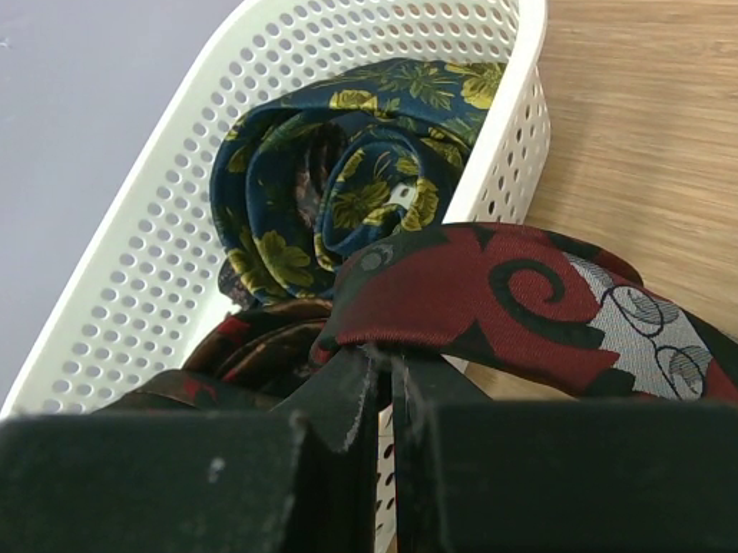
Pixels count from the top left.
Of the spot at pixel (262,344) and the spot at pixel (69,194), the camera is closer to the spot at pixel (262,344).
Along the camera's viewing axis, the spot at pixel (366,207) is 31.6 centimeters out.
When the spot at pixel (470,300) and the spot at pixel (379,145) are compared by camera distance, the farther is the spot at pixel (379,145).
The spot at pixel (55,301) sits 39.0 centimeters from the camera.
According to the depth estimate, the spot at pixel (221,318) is 37.5 centimeters from the camera.
